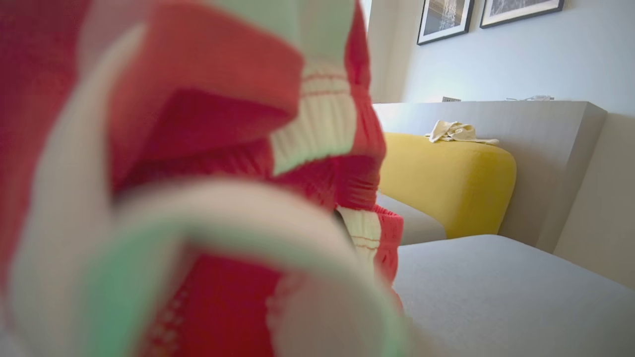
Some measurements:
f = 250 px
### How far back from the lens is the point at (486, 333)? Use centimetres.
Around 38.0 centimetres.

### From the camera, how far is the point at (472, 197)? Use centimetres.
I'd say 91.8 centimetres.

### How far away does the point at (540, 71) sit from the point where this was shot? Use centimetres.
Depth: 126.5 centimetres.

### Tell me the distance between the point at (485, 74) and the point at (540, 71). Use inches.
Just about 11.8 inches.

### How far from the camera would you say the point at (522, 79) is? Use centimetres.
About 134.7 centimetres.

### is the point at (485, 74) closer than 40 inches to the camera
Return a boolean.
false

